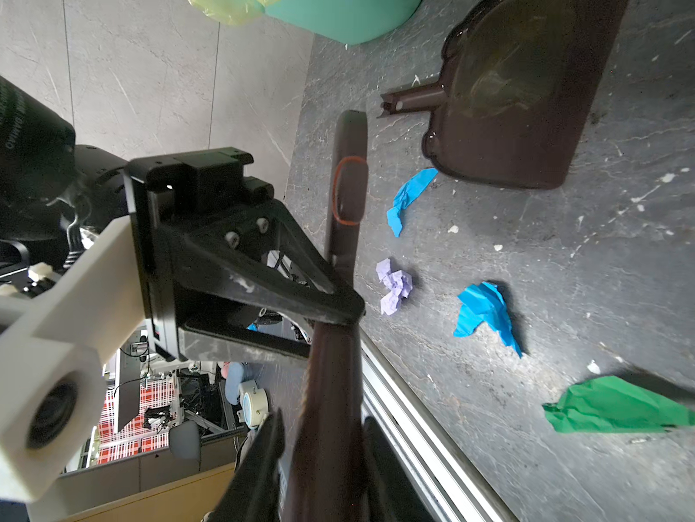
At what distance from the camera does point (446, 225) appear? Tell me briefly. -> About 343 mm from the camera.
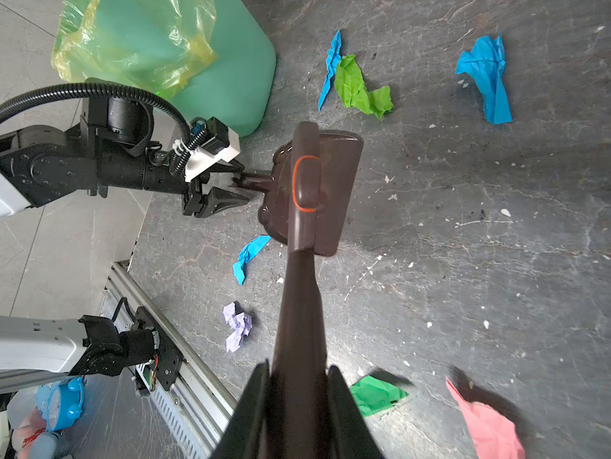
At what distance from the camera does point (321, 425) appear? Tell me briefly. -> About 70 mm from the camera.
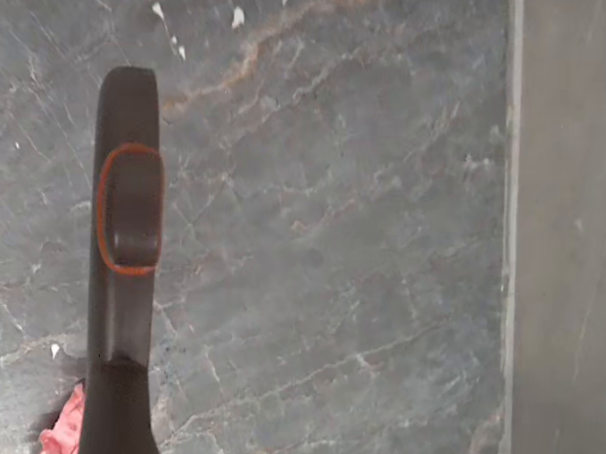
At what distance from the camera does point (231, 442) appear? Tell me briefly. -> About 363 mm from the camera.
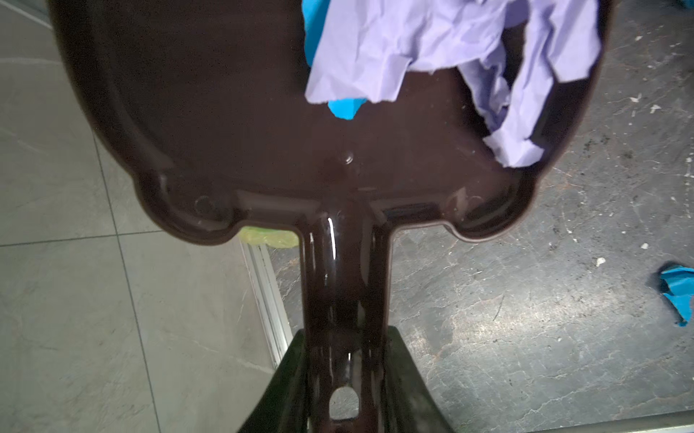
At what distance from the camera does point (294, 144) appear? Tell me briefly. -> About 84 mm from the camera.
